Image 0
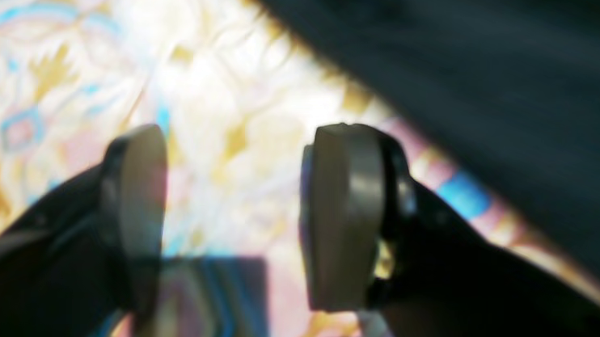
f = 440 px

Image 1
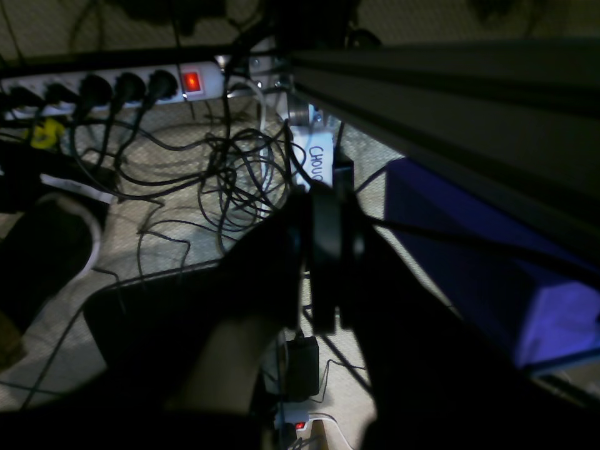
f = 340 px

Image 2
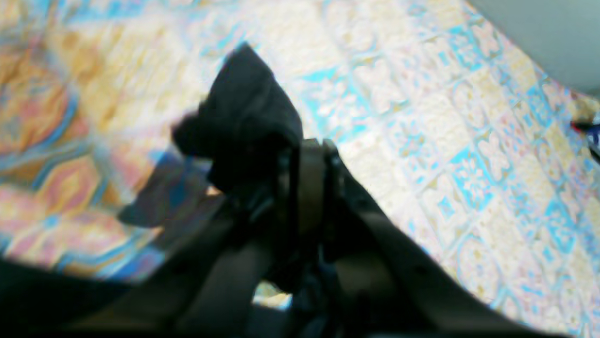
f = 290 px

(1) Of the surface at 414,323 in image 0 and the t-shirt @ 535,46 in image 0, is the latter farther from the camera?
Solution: Yes.
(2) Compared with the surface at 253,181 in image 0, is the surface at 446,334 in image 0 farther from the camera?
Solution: No.
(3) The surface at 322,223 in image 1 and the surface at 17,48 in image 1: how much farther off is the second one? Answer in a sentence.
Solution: The range offset of the surface at 17,48 in image 1 beyond the surface at 322,223 in image 1 is 28.8 centimetres.
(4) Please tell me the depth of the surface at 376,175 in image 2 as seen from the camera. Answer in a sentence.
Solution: The surface at 376,175 in image 2 lies at roughly 32.0 centimetres from the camera.
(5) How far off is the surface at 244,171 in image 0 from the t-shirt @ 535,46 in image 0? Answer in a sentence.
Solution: Taking depth into account, the t-shirt @ 535,46 in image 0 and the surface at 244,171 in image 0 are 9.1 centimetres apart.
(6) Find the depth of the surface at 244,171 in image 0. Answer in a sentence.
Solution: The surface at 244,171 in image 0 appears at a camera distance of 12.0 centimetres.
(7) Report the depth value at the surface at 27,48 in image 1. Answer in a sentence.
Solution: Looking through the camera, the surface at 27,48 in image 1 is about 38.5 centimetres away.
